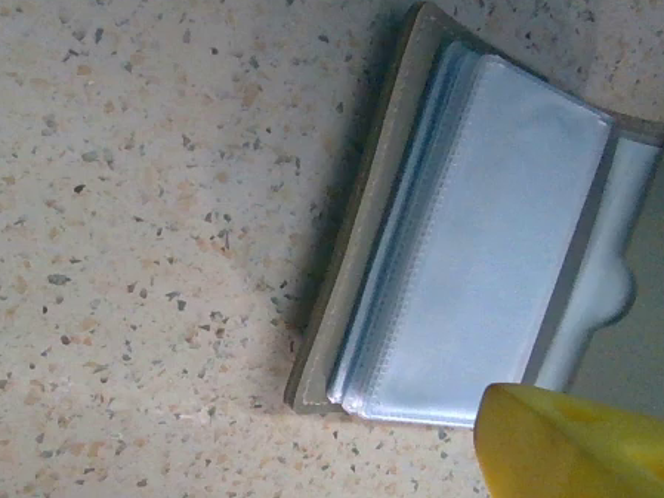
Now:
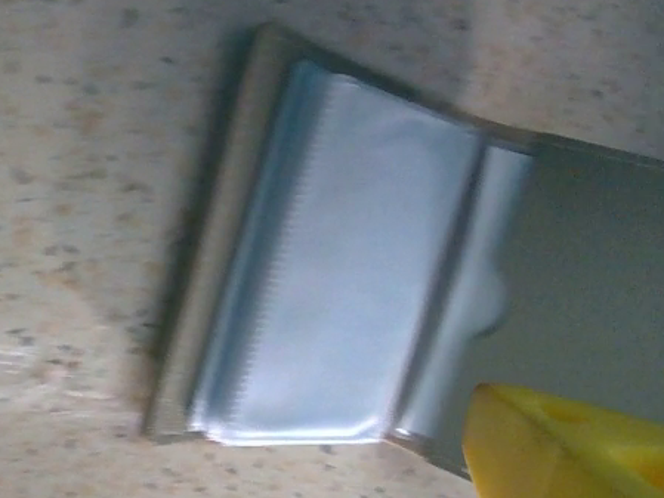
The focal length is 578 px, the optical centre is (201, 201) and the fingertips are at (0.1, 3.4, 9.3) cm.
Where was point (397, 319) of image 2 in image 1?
[528, 304]
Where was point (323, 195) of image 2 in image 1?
[469, 174]
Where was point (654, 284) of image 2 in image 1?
out of view
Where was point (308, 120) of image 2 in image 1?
[458, 98]
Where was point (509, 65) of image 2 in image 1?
[632, 58]
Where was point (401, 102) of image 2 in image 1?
[543, 86]
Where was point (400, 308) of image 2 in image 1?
[532, 292]
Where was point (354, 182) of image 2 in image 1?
[497, 162]
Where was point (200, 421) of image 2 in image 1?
[341, 393]
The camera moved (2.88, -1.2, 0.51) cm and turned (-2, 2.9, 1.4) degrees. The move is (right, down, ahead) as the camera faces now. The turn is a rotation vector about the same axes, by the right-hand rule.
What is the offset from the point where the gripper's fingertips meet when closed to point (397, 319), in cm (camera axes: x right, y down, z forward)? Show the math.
Match in image 1: (528, 304)
Lens distortion: small
Corrected for the turn = (528, 304) rotated by (2, -2.9, -1.4) degrees = (491, 273)
Shift in x = 491 - 397 = 94 px
Pixels from centre = 491 - 201 = 290 px
Depth = (focal length * move right - pixels from centre * move ahead) / shift = (578 * 2.88 - 290 * 0.51) / 94 = (1664.64 - 147.9) / 94 = 1516.74 / 94 = 16.1 cm
Right of the camera = (x - centre x) * depth / focal length = (397 - 201) * 16.1 / 578 = 5.5 cm
Down from the camera = (y - centre y) * depth / focal length = (319 - 201) * 16.1 / 578 = 3.3 cm
From the fingertips = (right, down, depth) - fingertips = (5.5, 3.3, 16.1) - (0.1, 3.4, 9.3) = (5.4, -0.1, 6.8) cm
Between the fingers? no
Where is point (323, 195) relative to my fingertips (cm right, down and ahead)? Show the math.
Match in image 1: (469, 174)
Lens distortion: small
Corrected for the turn = (469, 174) rotated by (2, -2.9, -1.4) degrees = (434, 148)
Shift in x = 434 - 323 = 111 px
Pixels from centre = 434 - 201 = 233 px
Depth = (focal length * move right - pixels from centre * move ahead) / shift = (578 * 2.88 - 233 * 0.51) / 111 = (1664.64 - 118.83) / 111 = 1545.81 / 111 = 13.9 cm
Right of the camera = (x - centre x) * depth / focal length = (323 - 201) * 13.9 / 578 = 2.9 cm
Down from the camera = (y - centre y) * depth / focal length = (195 - 201) * 13.9 / 578 = -0.1 cm
From the fingertips = (right, down, depth) - fingertips = (2.9, -0.1, 13.9) - (0.1, 3.4, 9.3) = (2.8, -3.5, 4.6) cm
Between the fingers? no
